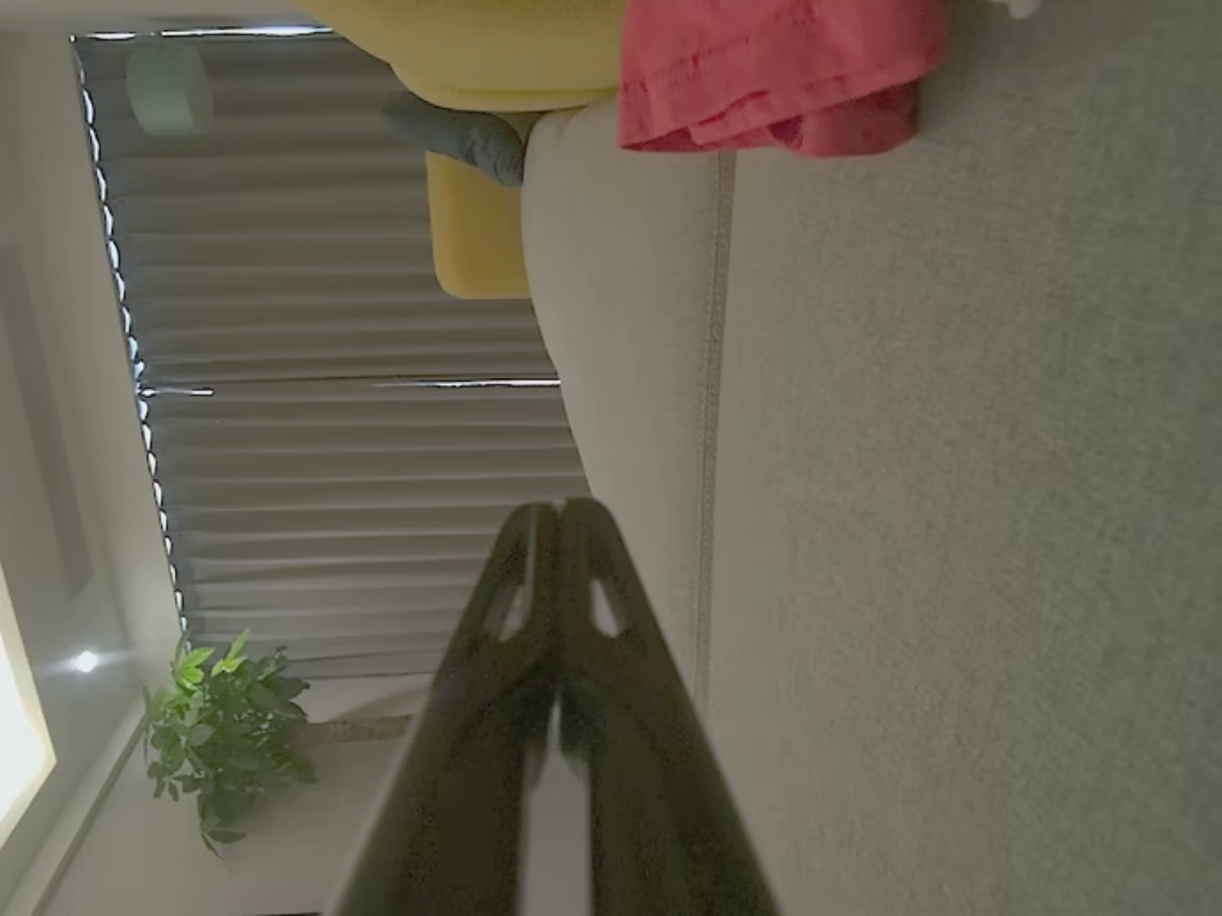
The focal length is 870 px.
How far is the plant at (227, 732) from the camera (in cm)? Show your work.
True size ≈ 69.6 cm
Opposite edges: (156, 791), (294, 678)
Size in the image = √((294 - 156)² + (791 - 678)²) = 178 px
Distance from the camera = focal length · true size / size in the image = 870 · 69.6 / 178 = 340.2 cm
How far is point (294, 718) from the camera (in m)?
3.672
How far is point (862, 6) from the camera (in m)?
0.160
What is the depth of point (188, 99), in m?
3.325
